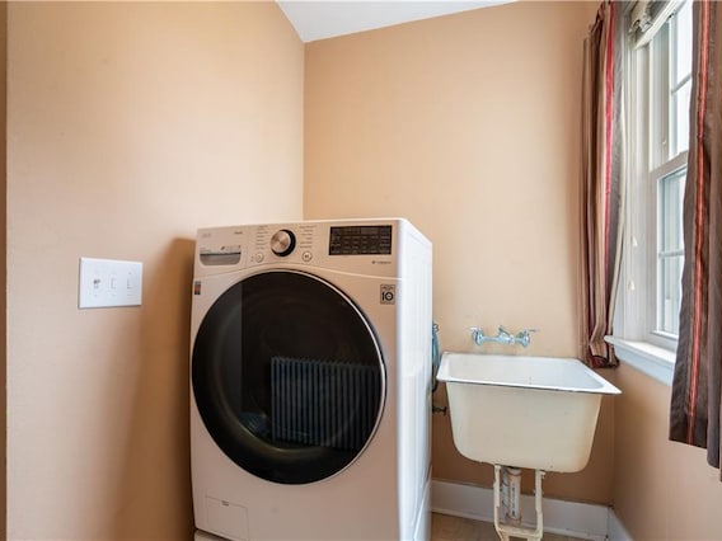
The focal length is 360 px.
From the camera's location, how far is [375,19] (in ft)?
6.39

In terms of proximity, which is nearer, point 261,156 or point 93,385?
point 93,385

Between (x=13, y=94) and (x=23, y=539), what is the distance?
2.96 ft

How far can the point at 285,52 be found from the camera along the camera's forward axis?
191cm

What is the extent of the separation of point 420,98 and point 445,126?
0.22 meters

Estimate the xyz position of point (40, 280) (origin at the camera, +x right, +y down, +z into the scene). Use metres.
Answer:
(-0.68, 0.02, 0.77)

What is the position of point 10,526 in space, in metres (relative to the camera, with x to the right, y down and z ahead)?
(-0.69, 0.51, 0.72)

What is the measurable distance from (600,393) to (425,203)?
114 cm

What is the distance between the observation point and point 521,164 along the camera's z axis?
1.78m

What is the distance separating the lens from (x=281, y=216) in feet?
6.05

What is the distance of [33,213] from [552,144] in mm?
1955

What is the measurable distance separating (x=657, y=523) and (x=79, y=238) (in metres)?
1.95

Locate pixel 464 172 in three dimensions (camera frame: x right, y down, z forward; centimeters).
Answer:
(53, -51, 186)

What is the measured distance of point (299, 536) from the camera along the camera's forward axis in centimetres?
97

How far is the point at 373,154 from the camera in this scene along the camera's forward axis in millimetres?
2004

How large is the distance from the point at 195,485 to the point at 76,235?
78 cm

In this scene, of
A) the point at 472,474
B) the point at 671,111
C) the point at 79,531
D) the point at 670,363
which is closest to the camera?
the point at 79,531

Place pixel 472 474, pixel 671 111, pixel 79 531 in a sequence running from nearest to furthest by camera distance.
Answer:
pixel 79 531
pixel 671 111
pixel 472 474

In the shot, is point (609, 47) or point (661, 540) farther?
point (609, 47)

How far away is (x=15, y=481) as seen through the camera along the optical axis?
73 centimetres

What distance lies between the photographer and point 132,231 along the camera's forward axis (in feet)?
3.25

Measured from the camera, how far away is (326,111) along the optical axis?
2101mm
